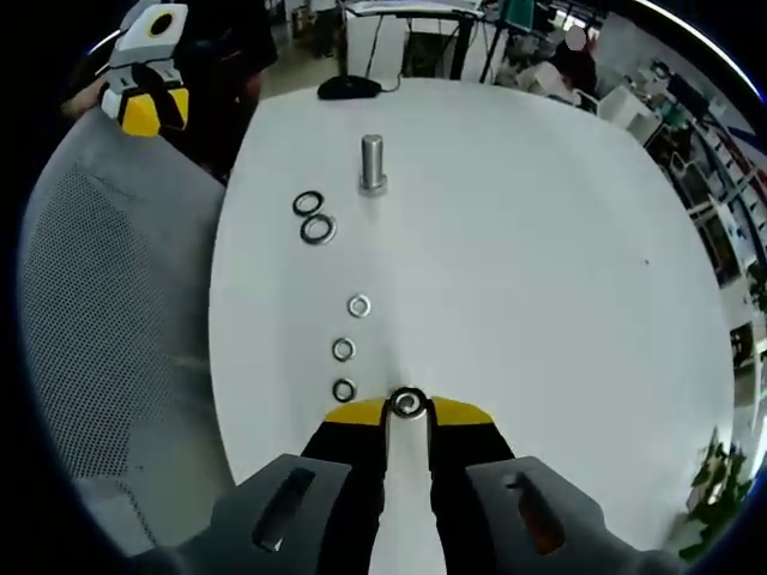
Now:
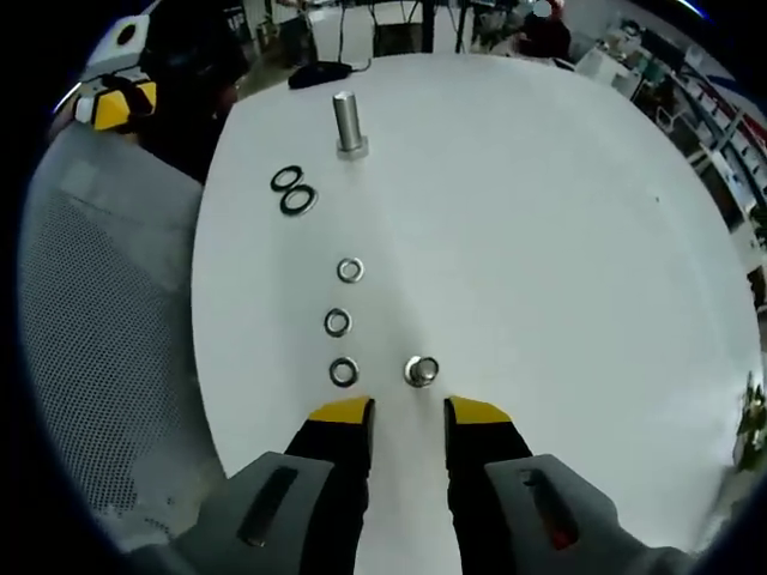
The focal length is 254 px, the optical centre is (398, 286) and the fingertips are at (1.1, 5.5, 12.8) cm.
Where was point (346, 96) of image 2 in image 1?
[375, 141]
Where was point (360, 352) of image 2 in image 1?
[359, 377]
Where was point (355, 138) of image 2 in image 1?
[377, 177]
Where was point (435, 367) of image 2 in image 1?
[420, 397]
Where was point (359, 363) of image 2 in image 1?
[357, 385]
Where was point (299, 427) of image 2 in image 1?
[315, 429]
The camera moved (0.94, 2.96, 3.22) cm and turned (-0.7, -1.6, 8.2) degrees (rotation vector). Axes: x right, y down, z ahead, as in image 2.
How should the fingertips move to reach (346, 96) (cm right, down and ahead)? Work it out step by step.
Match in image 1: (375, 141)
Lens distortion: too large to triangulate
Estimated depth ≈ 16.4 cm
Right of the camera ≈ -4.3 cm
Down from the camera ≈ -15.9 cm
From the fingertips = (right, down, depth) - fingertips = (-4.3, -15.9, 16.4) - (1.1, 5.5, 12.8) = (-5.4, -21.4, 3.6) cm
Would the fingertips close on that exact spot? no
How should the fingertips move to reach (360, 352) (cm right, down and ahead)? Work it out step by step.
Match in image 1: (359, 377)
Lens distortion: too large to triangulate
Estimated depth ≈ 15.9 cm
Right of the camera ≈ -2.5 cm
Down from the camera ≈ 4.3 cm
From the fingertips = (right, down, depth) - fingertips = (-2.5, 4.3, 15.9) - (1.1, 5.5, 12.8) = (-3.6, -1.2, 3.1) cm
Would the fingertips close on that exact spot? no
